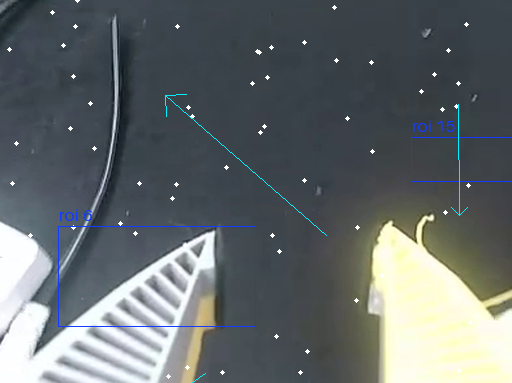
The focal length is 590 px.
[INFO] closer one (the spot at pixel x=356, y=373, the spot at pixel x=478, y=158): The spot at pixel x=356, y=373.
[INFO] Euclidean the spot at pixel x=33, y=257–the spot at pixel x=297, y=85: 13 cm.
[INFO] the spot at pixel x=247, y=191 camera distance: 23 cm.
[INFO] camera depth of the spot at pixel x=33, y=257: 20 cm.
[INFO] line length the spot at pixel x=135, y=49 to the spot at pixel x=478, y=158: 15 cm.
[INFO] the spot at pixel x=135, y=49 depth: 26 cm.
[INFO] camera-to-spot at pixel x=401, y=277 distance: 11 cm.
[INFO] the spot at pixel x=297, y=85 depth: 25 cm.
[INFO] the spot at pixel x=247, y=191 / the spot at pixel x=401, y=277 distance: 13 cm.
